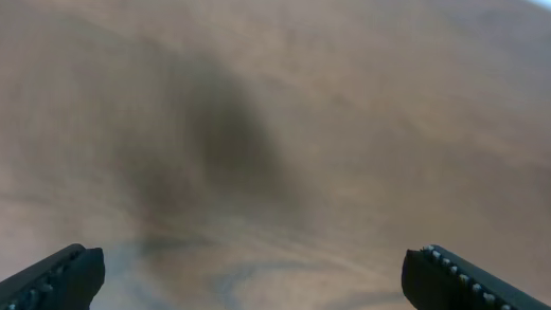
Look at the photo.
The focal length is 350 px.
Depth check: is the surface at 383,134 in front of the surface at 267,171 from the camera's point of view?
no
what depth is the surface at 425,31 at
19.7 in
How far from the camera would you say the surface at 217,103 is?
13.8 in
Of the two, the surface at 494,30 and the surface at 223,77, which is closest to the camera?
the surface at 223,77
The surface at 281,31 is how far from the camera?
16.3 in
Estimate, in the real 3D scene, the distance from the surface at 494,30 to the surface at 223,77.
18.1 in
